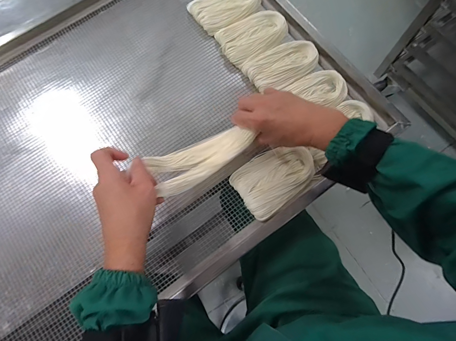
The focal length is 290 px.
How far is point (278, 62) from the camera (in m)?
0.53
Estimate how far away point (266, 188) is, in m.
0.47
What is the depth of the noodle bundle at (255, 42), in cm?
55.5
